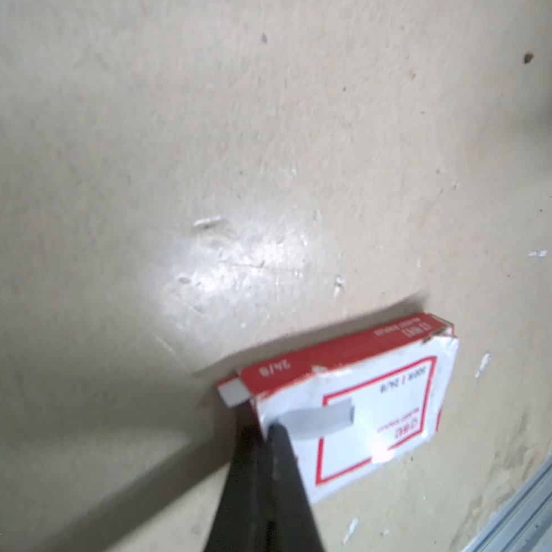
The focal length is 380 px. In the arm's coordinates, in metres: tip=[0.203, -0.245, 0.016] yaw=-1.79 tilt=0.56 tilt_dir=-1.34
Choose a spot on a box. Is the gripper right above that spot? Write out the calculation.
Box: at (352, 392)
Where the gripper would land: (246, 432)
Error right in the picture ≈ 0.028 m
Error up in the picture ≈ 0.008 m
Picture right, in the arm's axes = (cos(yaw), sin(yaw)) = (cos(-1.79), sin(-1.79)) = (-0.217, -0.976)
Picture up, in the arm's axes = (-sin(yaw), cos(yaw)) = (0.976, -0.217)
Move = error right × picture right + error up × picture up = 0.028 × (-0.217, -0.976) + 0.008 × (0.976, -0.217) = (0.002, -0.029) m
Target = tip + move = (0.203, -0.245) + (0.002, -0.029) = (0.205, -0.274) m
Length of the move = √(0.002² + (-0.029)²) = 0.029 m
Lined up (within 0.02 m)? 0.029 ≥ 0.02, so no
